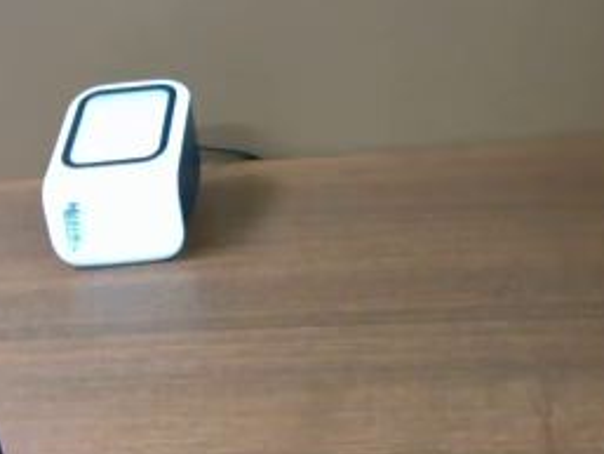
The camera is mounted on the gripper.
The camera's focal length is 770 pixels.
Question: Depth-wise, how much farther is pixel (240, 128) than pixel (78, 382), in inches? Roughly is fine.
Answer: 9 inches.

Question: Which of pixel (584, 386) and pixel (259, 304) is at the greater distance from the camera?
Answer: Pixel (259, 304).

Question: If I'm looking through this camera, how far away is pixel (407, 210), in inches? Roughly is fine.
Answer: 21 inches.

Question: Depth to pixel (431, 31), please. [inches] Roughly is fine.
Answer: 23 inches.

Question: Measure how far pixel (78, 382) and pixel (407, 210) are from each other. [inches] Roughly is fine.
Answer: 10 inches.

